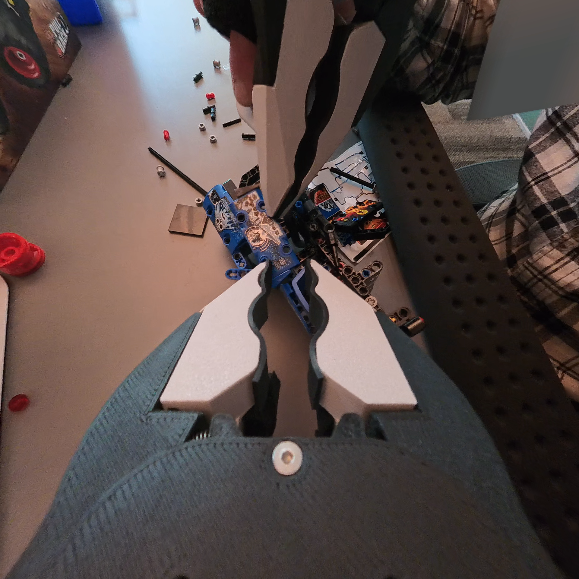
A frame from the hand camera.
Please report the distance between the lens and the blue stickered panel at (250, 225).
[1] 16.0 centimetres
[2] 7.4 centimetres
1

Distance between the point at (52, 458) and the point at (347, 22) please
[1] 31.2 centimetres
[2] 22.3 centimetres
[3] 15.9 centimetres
1

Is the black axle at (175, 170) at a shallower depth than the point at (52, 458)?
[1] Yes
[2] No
2

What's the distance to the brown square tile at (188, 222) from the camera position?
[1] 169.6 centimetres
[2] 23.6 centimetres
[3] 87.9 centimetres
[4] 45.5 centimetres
2

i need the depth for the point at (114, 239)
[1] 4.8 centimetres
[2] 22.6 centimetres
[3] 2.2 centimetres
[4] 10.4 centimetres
2

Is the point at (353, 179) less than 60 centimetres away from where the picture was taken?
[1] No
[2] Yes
2

